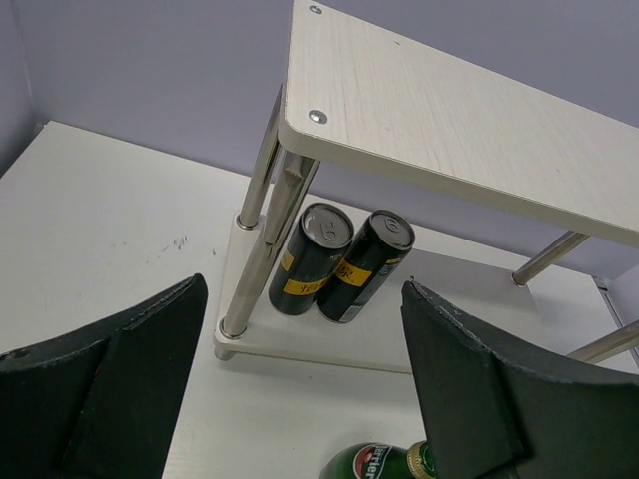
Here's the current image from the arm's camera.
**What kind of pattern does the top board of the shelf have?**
Pale wood grain

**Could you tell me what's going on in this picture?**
Black gripper fingers reach toward a small two-level shelf with dark cans on its lower level, and a green bottle lies in front of it.

**I'd like the distance from the camera to the spot at column 51, row 386.**
Seen from the camera, the spot at column 51, row 386 lies at a depth of 0.065 metres.

**Would you say the green Perrier bottle seen at column 384, row 464 sits under 0.6 metres away from the camera?**
Yes

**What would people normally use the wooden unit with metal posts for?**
It is used for storing or displaying things on its levels.

